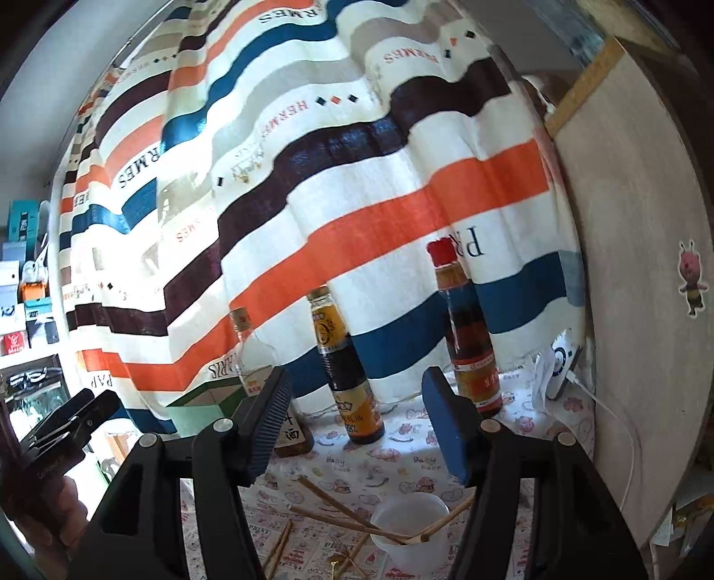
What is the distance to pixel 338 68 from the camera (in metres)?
0.325

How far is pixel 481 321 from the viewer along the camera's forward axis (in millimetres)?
328

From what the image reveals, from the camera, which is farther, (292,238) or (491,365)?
(292,238)

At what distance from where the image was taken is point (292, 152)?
1.044ft

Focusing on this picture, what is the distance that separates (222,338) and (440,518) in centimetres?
49.0

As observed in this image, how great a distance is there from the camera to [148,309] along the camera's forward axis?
1.686 feet

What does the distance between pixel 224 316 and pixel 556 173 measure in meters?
0.575

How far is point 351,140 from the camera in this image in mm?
330

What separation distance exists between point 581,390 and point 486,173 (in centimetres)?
32.0

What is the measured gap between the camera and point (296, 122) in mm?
308

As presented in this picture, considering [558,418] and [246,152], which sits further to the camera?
[246,152]

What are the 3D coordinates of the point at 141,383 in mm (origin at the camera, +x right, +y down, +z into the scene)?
(-495, 188, 461)

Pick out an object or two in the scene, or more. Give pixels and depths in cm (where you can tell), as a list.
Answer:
- white cup (411,524): 26.7 cm
- wooden board (625,268)

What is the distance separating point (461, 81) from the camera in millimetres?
258

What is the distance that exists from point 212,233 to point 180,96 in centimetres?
31.7

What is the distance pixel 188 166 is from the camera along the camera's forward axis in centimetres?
39.9

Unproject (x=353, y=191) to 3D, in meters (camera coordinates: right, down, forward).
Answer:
(-0.005, -0.138, 0.325)
